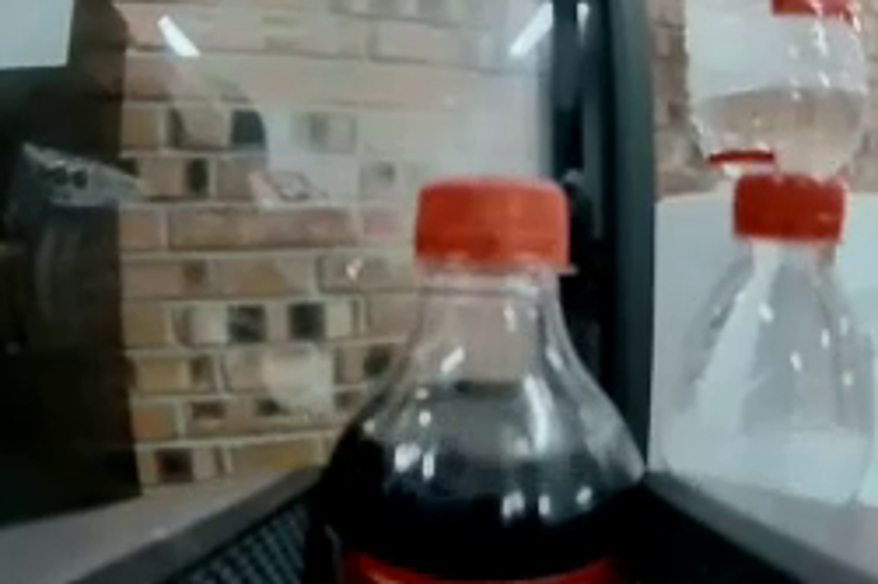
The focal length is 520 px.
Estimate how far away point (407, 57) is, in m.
0.242
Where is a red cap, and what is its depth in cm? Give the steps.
Location: (498, 222)
Edge pixels: (418, 223), (564, 223)
Apparent size = 564 - 418 = 146 px
Actual size ≈ 2.6 cm
Distance from the camera = focal length · actual size / apparent size = 520 · 2.6 / 146 = 9.3 cm
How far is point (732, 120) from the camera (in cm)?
63.0
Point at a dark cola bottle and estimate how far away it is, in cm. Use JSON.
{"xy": [477, 522], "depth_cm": 7.0}
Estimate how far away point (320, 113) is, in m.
0.235
